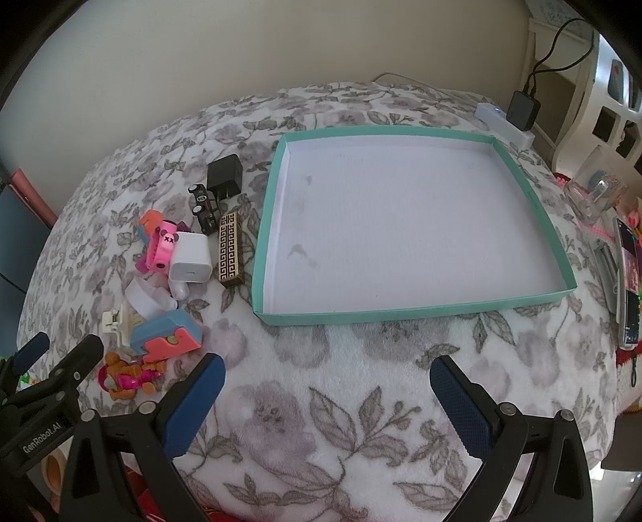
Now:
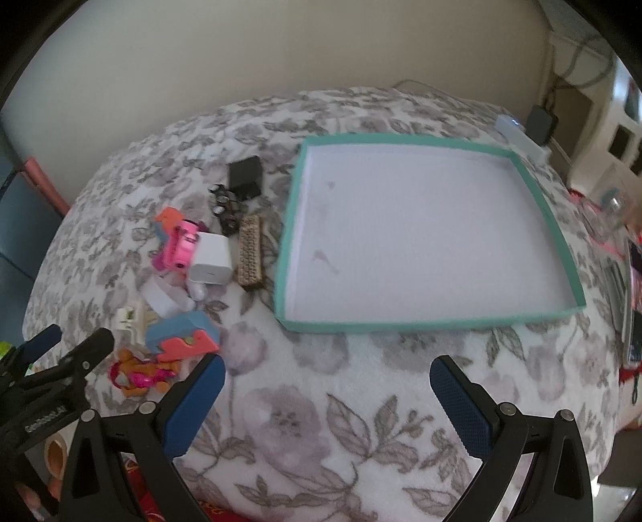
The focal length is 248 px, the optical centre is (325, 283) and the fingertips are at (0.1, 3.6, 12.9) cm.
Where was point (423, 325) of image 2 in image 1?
[406, 314]
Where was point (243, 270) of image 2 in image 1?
[222, 267]
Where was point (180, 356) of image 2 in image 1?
[164, 356]
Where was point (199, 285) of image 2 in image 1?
[180, 285]
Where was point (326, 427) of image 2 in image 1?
[310, 422]
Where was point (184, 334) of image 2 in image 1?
[167, 334]
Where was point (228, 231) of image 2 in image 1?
[207, 229]
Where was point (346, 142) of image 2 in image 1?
[323, 136]
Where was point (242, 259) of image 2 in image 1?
[221, 256]
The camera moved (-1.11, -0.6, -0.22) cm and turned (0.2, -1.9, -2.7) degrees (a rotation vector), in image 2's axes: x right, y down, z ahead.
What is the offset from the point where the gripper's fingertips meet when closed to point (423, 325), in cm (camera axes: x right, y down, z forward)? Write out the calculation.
Same point in image 1: (406, 314)
Lens distortion: too large to triangulate
Depth by eye ≈ 16.9 cm
Right of the camera ≈ 7.2 cm
Down from the camera ≈ 3.1 cm
From the fingertips = (right, down, depth) - fingertips = (7.2, 3.1, 16.9) - (0.1, 3.6, 12.9) = (7.1, -0.5, 4.0) cm
Between the fingers? no
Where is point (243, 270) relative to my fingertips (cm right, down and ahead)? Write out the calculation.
Same point in image 1: (222, 267)
Lens distortion: too large to triangulate
Depth by eye ≈ 21.6 cm
Right of the camera ≈ -7.4 cm
Down from the camera ≈ -1.1 cm
From the fingertips = (right, down, depth) - fingertips = (-7.4, -1.1, 21.6) - (0.1, 3.6, 12.9) = (-7.5, -4.7, 8.7) cm
Between the fingers? no
